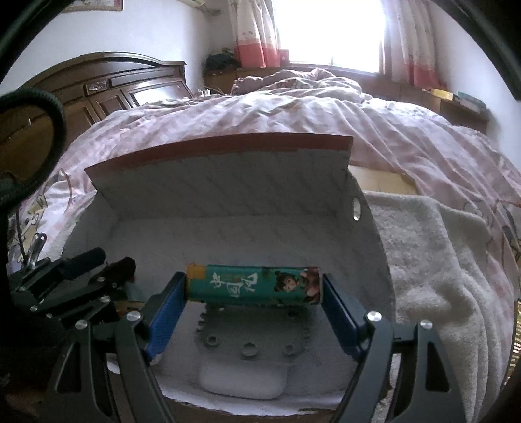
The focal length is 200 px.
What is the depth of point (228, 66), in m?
1.744
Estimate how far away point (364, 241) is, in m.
0.125
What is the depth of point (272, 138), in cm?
13.4
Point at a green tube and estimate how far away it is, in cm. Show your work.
Position in the image: (254, 286)
Opposite edges: (253, 305), (254, 266)
Size in the image = √((254 − 253)² + (305 − 266)²) = 39 px
Physical size ≈ 2.2 cm
Distance = focal length × physical size / size in the image = 200 × 2.2 / 39 = 11.3 cm
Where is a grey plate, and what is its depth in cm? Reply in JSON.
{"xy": [251, 345], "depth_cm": 10.1}
